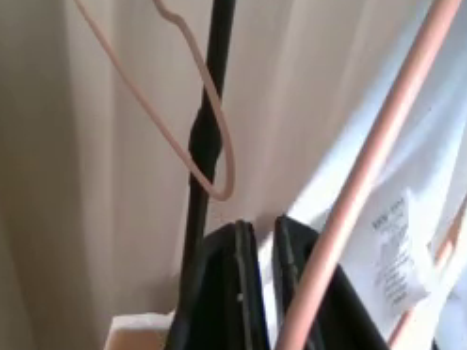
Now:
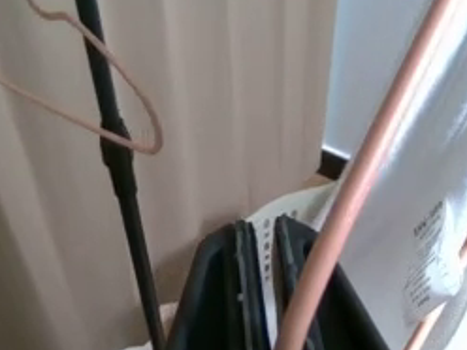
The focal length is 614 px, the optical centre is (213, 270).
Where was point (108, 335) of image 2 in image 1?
[136, 297]
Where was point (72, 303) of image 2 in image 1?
[112, 261]
